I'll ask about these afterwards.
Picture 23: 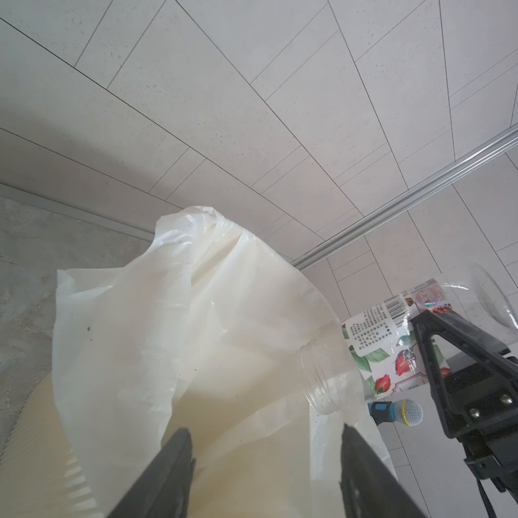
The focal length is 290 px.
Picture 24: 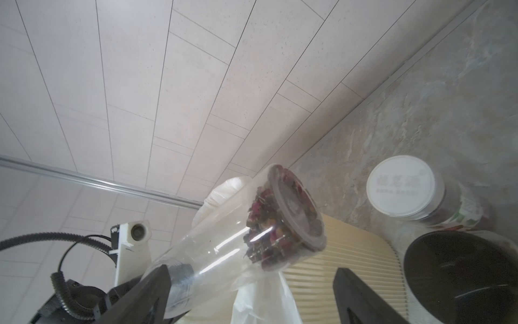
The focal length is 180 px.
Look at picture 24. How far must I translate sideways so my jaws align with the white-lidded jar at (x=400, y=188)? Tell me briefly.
Estimate: 15.8 cm right.
